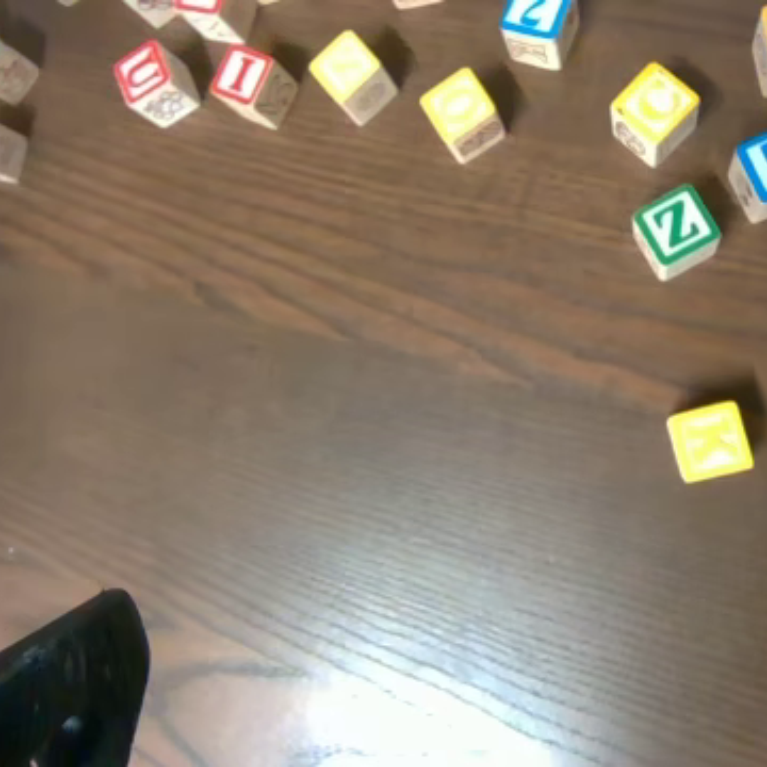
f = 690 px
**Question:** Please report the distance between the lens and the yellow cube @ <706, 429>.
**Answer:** Depth: 0.30 metres.

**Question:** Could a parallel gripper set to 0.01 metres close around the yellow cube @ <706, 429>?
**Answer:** No

